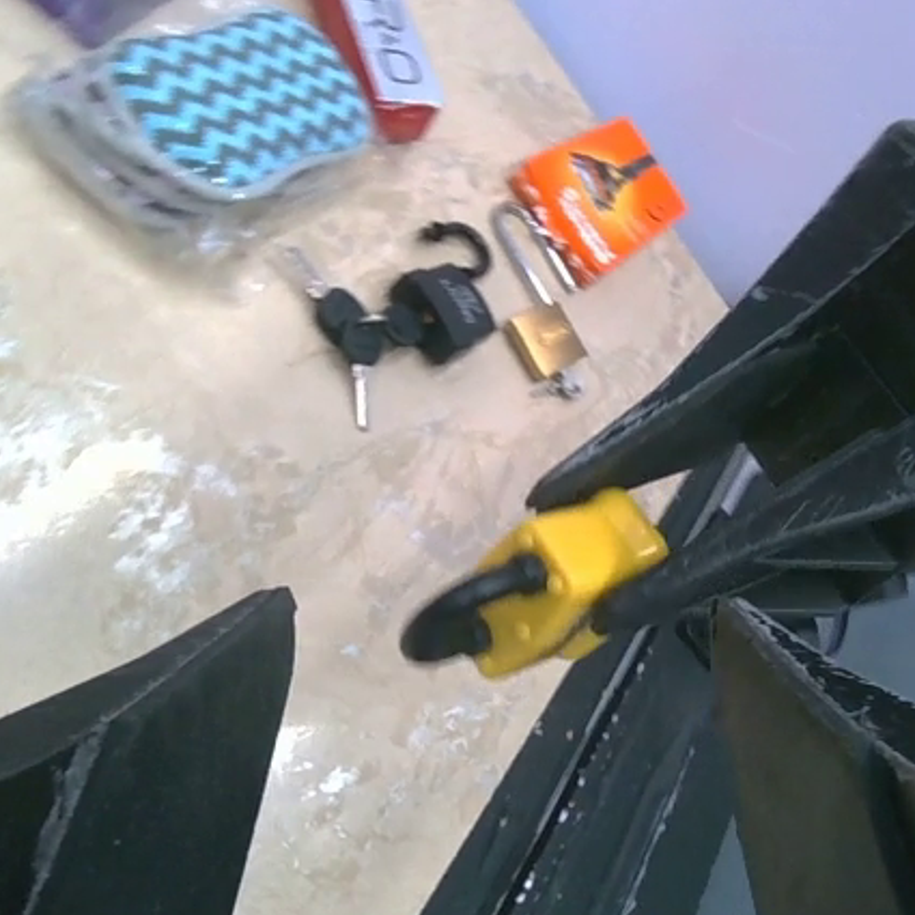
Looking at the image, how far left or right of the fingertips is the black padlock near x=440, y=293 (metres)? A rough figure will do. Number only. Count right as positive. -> -0.05
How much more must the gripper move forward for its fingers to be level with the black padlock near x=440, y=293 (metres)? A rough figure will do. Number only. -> 0.33
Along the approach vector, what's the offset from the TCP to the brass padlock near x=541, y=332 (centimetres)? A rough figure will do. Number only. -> 37
